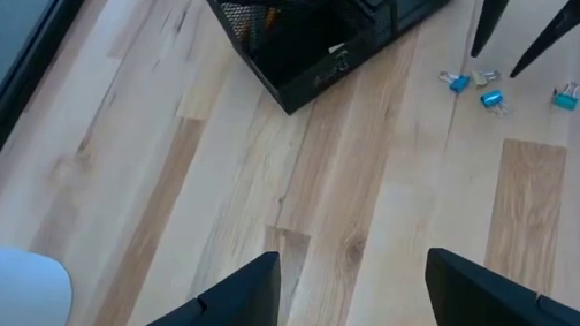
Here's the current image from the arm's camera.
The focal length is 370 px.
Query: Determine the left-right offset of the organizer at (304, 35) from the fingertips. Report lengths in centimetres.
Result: left by 2.7 centimetres
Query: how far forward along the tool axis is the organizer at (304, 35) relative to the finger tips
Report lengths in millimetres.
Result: 292 millimetres
